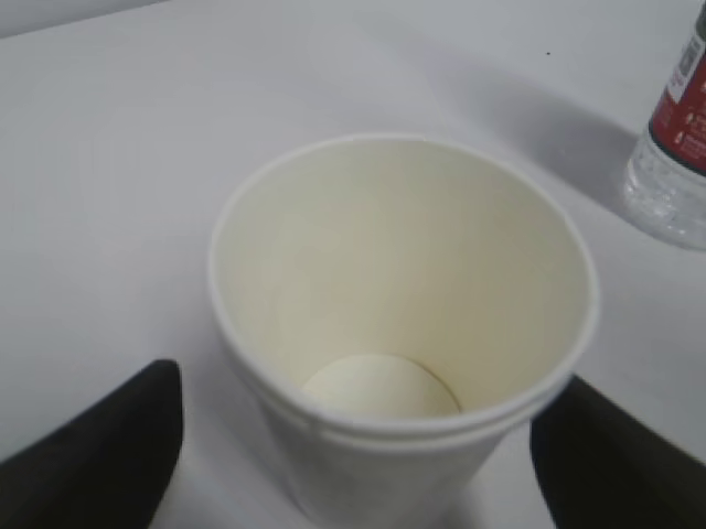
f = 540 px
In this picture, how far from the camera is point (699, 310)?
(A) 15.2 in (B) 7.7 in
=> B
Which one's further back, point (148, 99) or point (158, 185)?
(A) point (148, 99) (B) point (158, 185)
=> A
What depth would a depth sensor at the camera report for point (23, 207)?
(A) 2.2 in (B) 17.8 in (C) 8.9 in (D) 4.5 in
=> C
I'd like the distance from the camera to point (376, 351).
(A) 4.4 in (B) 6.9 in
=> B
